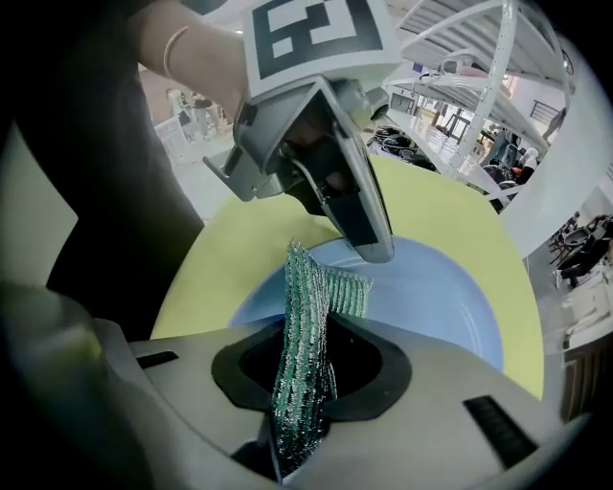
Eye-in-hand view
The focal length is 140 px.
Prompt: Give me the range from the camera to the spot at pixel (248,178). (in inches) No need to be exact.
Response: Roughly 4 in.

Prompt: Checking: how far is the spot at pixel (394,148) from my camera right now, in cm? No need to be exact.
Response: The camera is 142 cm from the spot at pixel (394,148).

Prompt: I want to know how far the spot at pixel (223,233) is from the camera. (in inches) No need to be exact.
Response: That's 6 in.

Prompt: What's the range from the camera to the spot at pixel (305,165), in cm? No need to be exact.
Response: Its depth is about 8 cm.

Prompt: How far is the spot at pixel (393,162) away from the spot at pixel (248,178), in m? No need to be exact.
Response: Estimated: 0.34 m.

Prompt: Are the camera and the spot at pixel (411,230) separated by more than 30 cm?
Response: no

